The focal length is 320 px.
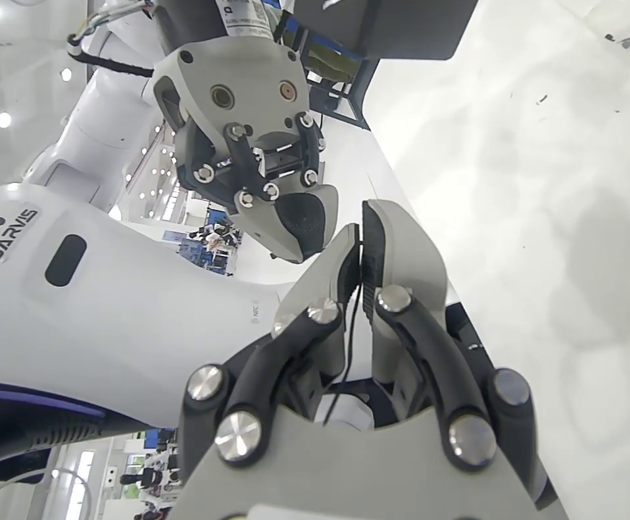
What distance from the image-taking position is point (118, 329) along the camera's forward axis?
0.36 meters

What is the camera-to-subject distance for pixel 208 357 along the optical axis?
1.356ft

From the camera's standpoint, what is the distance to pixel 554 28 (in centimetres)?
25.0

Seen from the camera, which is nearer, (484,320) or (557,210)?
(557,210)

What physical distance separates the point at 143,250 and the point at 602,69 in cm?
53.1

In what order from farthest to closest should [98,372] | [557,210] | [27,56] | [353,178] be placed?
1. [27,56]
2. [353,178]
3. [98,372]
4. [557,210]

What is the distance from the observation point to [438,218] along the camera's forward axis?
14.91 inches

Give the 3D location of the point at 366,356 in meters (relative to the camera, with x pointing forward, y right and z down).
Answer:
(0.533, 0.092, 0.157)

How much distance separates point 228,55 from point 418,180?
1.155 feet

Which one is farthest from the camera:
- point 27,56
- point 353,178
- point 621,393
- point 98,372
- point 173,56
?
point 27,56

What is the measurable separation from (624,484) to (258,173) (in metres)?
0.29

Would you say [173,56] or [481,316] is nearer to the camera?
[173,56]

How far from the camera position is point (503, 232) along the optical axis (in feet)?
0.94

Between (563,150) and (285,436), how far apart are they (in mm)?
310

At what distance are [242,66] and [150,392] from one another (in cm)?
37.6

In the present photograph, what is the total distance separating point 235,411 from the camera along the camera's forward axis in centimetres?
6.7

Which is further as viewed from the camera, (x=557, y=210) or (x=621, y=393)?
(x=557, y=210)

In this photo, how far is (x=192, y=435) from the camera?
0.07m

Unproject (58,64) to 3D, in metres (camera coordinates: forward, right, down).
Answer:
(4.070, -3.547, -2.647)

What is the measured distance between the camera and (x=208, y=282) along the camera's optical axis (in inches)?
18.53

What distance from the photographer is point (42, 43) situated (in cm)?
371.2

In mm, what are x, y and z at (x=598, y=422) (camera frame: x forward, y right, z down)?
(197, 194, 114)
